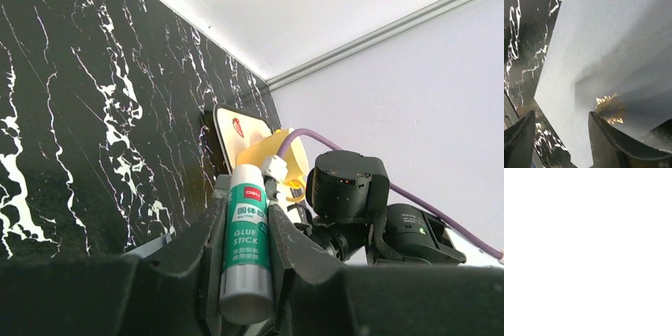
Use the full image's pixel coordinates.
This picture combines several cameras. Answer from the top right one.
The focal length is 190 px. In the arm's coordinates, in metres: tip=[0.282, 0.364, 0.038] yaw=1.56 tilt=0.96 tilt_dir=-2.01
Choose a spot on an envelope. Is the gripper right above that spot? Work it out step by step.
Envelope: pixel (625, 39)
Going straight down, the gripper lands at: (586, 102)
Offset right in the picture ≈ 0.030 m
Offset up in the picture ≈ 0.060 m
Picture right, in the arm's axes = (cos(yaw), sin(yaw)) = (cos(1.56), sin(1.56)) = (0.011, 1.000)
Picture up, in the arm's axes = (-sin(yaw), cos(yaw)) = (-1.000, 0.011)
Move = offset right * picture right + offset up * picture up = 0.030 * (0.011, 1.000) + 0.060 * (-1.000, 0.011) = (-0.060, 0.031) m
Goal = tip + move = (0.282, 0.364) + (-0.060, 0.031) = (0.222, 0.395) m
Distance to move = sqrt((-0.060)^2 + 0.031^2) = 0.068 m
Lined up (within 0.02 m)? 0.068 >= 0.02, so no
